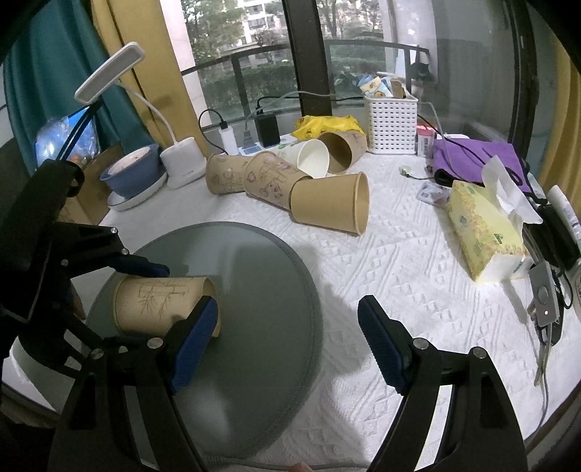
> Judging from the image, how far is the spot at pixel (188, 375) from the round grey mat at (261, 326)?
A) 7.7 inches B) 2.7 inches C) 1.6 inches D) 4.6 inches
D
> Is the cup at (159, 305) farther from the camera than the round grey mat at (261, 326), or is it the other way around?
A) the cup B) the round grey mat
B
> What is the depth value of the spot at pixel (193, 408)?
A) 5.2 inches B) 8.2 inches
A
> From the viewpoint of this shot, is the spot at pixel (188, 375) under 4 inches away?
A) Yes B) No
A
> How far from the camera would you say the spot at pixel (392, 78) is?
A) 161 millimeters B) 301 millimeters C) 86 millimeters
B
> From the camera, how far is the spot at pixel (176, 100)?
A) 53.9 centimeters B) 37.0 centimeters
B
